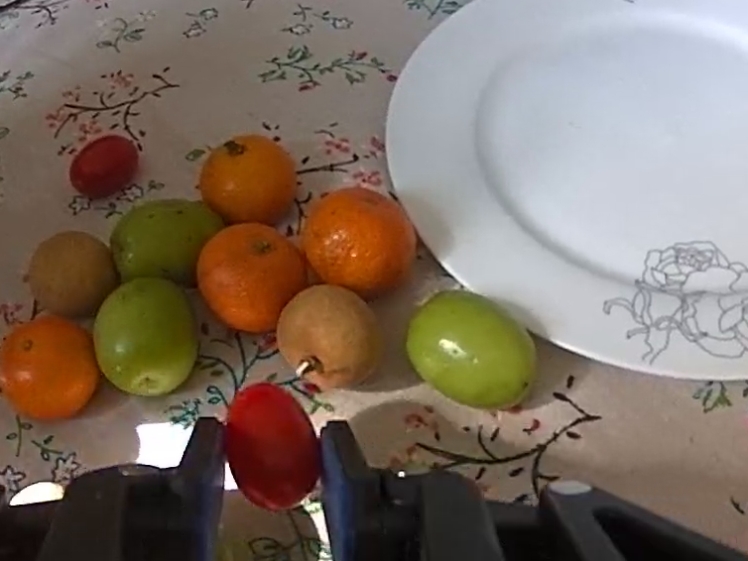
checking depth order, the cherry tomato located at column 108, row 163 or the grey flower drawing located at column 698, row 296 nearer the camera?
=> grey flower drawing
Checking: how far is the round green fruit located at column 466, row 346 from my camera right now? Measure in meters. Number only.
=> 0.182
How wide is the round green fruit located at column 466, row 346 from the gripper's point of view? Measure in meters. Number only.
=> 0.036
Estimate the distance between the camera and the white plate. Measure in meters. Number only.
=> 0.222
